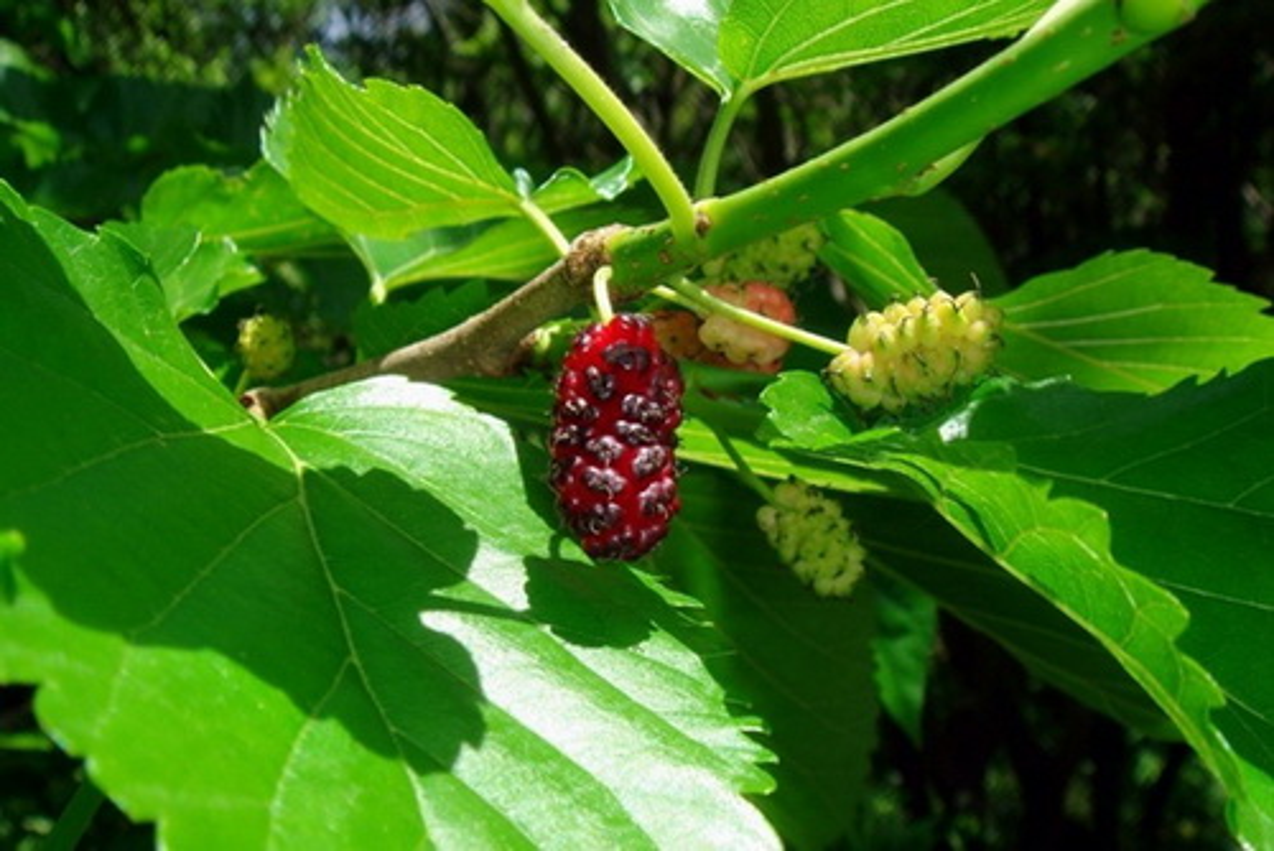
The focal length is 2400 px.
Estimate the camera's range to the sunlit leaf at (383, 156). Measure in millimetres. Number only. 268
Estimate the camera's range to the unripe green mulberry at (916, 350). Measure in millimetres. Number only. 239
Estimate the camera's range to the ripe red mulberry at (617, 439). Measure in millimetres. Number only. 234
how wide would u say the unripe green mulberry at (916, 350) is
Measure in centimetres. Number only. 1.0
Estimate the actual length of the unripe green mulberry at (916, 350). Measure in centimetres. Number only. 1.8
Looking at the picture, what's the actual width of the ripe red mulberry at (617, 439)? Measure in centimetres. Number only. 1.2
